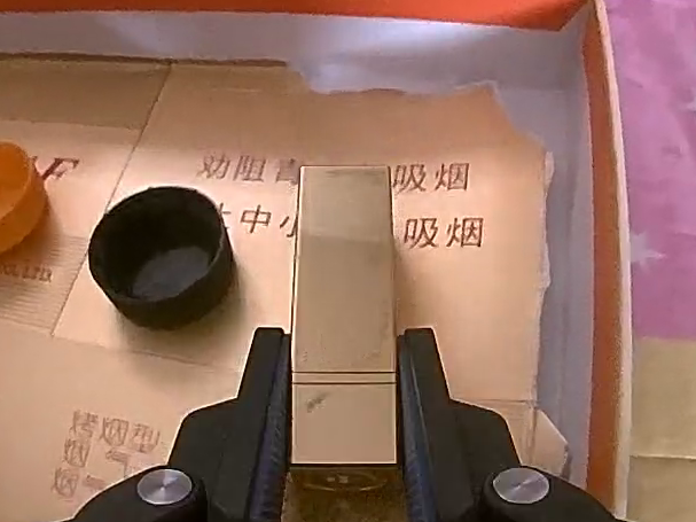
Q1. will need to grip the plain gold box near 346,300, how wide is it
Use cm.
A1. 1.8 cm

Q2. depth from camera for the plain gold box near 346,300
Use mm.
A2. 122 mm

